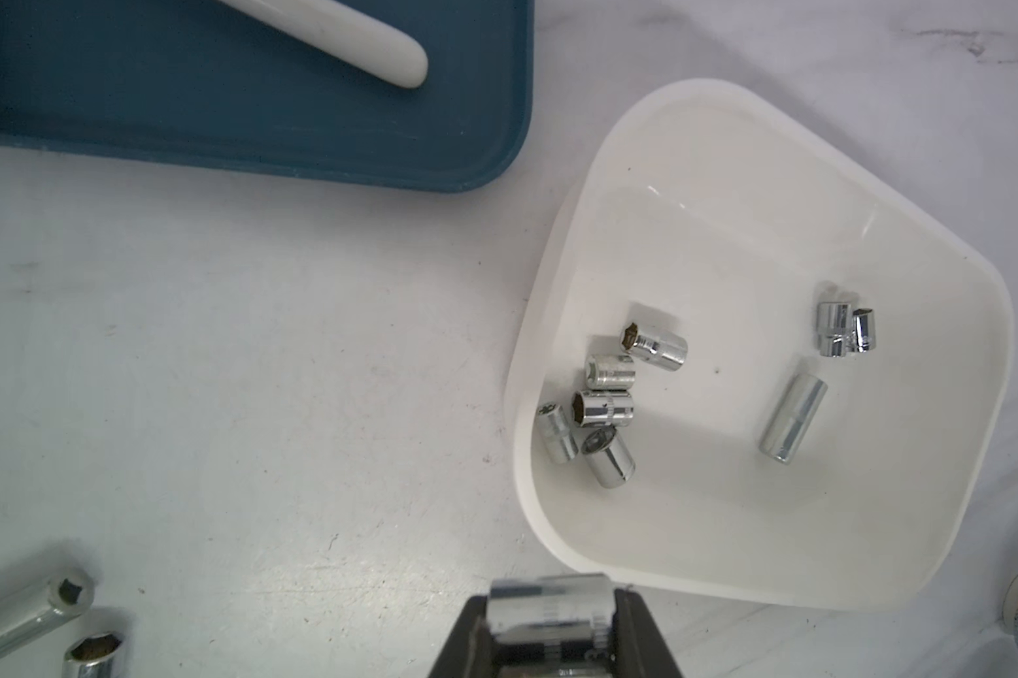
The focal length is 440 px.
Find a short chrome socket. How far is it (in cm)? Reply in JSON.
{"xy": [548, 609], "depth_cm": 8.0}
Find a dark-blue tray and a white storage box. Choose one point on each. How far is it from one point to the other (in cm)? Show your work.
Dark-blue tray: at (236, 104), depth ≈ 15.1 cm
White storage box: at (574, 239), depth ≈ 13.5 cm
Offset across the image ≈ 12.4 cm
Depth offset = 15.1 − 13.5 = 1.6 cm
Straight-line distance = √(offset across the image² + depth offset²) = √(12.4² + 1.6²) = 12.5 cm
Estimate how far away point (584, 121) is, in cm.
19.3
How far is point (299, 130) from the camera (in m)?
0.16
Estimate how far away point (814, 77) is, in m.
0.23
